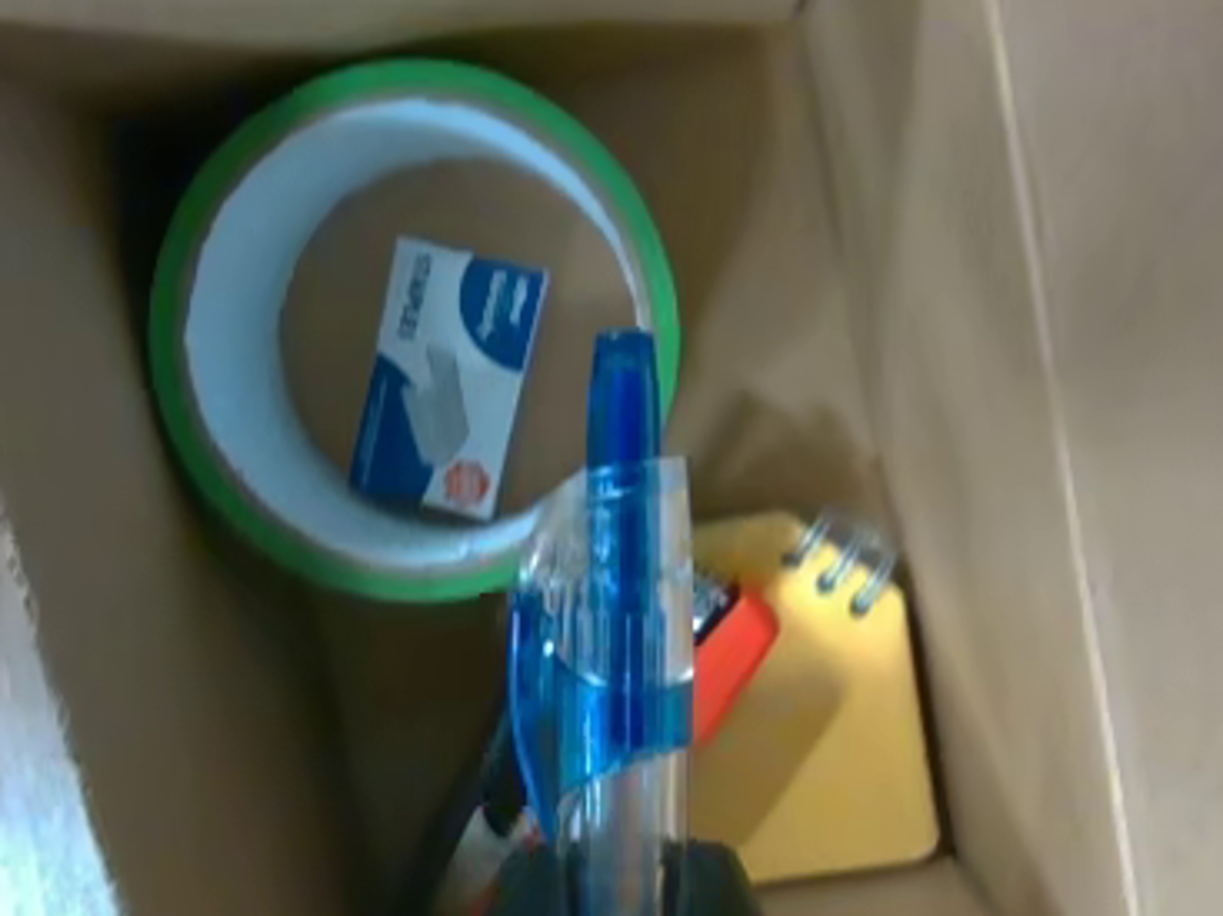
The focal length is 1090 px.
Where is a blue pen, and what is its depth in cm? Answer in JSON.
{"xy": [614, 614], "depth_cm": 8.6}
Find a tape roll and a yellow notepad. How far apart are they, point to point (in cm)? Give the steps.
Tape roll: at (244, 308), depth ≈ 20.6 cm
Yellow notepad: at (824, 737), depth ≈ 22.6 cm
Offset in the image plane ≈ 14.3 cm
Depth offset = 22.6 - 20.6 = 2.0 cm
Straight-line distance = √(offset in the image plane² + depth offset²) = √(14.3² + 2.0²) = 14.4 cm
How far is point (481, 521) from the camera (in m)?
0.22
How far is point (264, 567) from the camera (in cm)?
22.0
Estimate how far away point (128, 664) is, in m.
0.16
